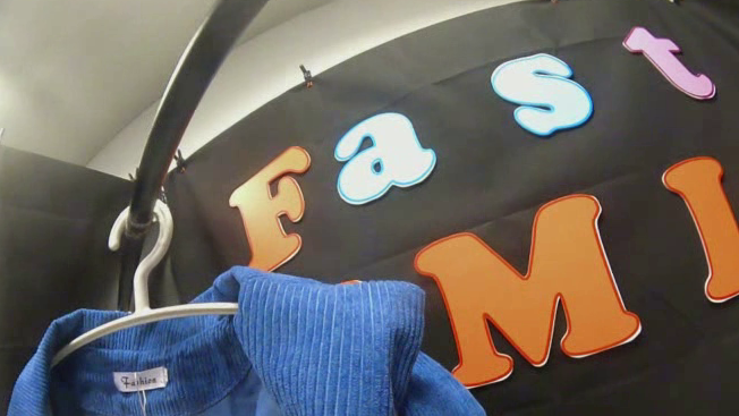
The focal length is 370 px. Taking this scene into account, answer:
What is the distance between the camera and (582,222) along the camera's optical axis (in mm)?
580

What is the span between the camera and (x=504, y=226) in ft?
2.097

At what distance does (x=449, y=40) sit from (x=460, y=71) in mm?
171

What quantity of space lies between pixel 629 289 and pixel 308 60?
1.701 metres

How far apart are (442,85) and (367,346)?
0.854 metres

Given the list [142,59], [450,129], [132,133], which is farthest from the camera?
[132,133]

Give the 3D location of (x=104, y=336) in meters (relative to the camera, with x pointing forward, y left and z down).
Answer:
(0.206, 0.203, 0.096)

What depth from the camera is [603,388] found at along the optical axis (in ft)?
1.482

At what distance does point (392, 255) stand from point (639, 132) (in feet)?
2.025

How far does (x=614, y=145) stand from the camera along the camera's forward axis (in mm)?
608

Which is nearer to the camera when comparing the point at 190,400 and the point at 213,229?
the point at 190,400

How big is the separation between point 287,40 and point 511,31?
4.618 feet

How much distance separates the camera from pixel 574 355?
497mm

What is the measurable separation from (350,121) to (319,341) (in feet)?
2.795

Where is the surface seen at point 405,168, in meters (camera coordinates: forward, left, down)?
(0.787, -0.077, -0.100)

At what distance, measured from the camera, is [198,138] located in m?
1.768

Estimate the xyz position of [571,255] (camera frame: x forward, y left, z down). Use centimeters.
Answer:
(56.7, -35.7, 7.6)

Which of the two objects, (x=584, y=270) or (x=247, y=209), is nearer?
(x=584, y=270)

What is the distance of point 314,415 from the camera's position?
0.109m

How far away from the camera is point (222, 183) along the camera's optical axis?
1018mm

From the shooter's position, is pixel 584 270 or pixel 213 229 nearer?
pixel 584 270

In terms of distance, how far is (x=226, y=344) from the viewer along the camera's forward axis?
0.686 feet

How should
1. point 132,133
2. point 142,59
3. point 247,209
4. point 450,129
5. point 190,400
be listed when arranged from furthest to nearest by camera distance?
1. point 132,133
2. point 142,59
3. point 247,209
4. point 450,129
5. point 190,400
